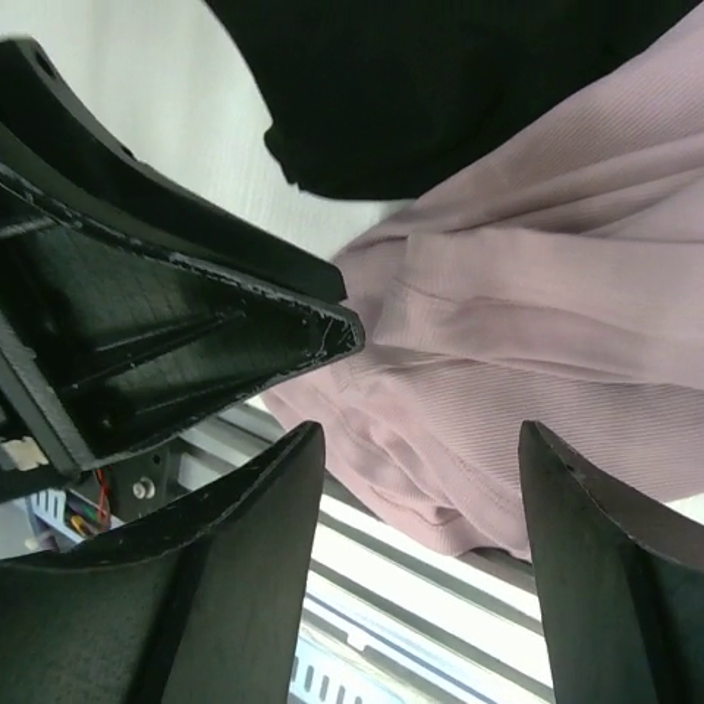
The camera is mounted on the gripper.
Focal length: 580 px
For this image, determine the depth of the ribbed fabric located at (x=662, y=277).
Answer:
~198 millimetres
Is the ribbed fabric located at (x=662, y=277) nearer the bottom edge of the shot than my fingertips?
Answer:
No
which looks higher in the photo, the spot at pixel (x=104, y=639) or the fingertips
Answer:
The fingertips
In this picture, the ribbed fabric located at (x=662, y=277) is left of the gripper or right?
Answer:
Right
